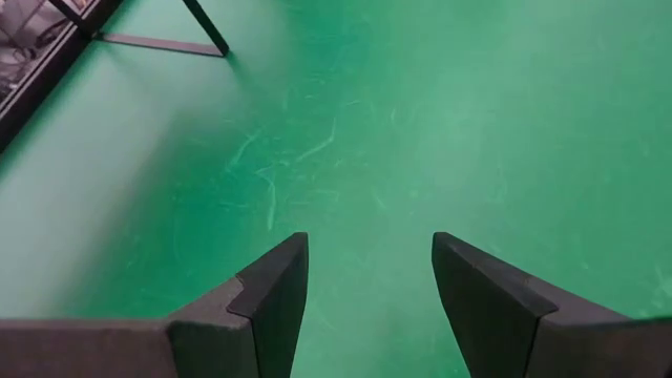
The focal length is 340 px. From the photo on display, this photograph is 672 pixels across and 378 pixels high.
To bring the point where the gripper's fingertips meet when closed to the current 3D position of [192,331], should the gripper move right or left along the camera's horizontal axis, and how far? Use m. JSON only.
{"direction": "left", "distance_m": 0.028}

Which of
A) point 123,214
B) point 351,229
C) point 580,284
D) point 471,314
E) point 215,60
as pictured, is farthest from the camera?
point 215,60

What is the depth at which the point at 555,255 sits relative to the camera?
0.578 feet

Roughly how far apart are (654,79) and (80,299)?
15.93 inches

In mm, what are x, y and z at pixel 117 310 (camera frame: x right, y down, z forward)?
(-151, 81, 229)

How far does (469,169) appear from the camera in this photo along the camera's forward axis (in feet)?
0.685

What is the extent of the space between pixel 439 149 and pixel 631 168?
0.103 meters

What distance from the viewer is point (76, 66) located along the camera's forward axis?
379 millimetres

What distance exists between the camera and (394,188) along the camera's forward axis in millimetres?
216

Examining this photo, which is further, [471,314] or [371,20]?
[371,20]

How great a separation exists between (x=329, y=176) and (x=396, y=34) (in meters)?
0.137

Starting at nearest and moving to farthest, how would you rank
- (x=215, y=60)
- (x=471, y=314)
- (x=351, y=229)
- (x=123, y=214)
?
1. (x=471, y=314)
2. (x=351, y=229)
3. (x=123, y=214)
4. (x=215, y=60)

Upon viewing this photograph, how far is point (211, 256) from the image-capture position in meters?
0.229

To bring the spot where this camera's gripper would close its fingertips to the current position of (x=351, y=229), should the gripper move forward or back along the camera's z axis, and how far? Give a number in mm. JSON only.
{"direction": "forward", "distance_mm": 102}

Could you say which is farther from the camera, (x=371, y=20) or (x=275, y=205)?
(x=371, y=20)

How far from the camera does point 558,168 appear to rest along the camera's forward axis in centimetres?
19.5

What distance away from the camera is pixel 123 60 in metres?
0.360

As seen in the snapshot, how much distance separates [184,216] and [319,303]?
4.90 inches

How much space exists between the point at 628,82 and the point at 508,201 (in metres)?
0.110

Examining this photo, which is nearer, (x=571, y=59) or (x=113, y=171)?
(x=571, y=59)

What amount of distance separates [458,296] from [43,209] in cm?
35.3

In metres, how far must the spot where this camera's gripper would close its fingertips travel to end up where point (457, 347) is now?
0.098

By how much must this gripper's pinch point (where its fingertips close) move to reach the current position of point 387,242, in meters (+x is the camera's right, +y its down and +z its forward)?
(0.019, 0.010, 0.093)

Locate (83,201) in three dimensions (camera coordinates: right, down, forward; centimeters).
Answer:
(-21.5, 0.7, 28.4)

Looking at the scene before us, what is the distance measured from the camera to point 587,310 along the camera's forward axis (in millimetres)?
59

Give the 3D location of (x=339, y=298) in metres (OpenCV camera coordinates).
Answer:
(0.001, 0.061, 0.195)

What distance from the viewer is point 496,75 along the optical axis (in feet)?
0.768
